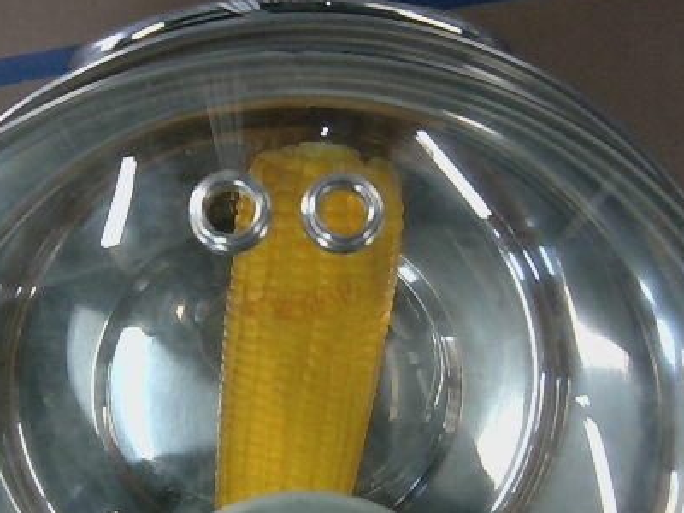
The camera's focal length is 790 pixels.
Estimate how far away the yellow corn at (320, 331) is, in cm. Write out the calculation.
True size ≈ 4.8 cm
Opposite edges: (226, 317), (383, 341)
Apparent size = √((383 - 226)² + (341 - 317)²) = 159 px
Distance = focal length × true size / apparent size = 790 × 4.8 / 159 = 23.8 cm
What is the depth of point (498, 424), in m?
0.281
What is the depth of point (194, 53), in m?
0.171
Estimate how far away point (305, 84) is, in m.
0.183
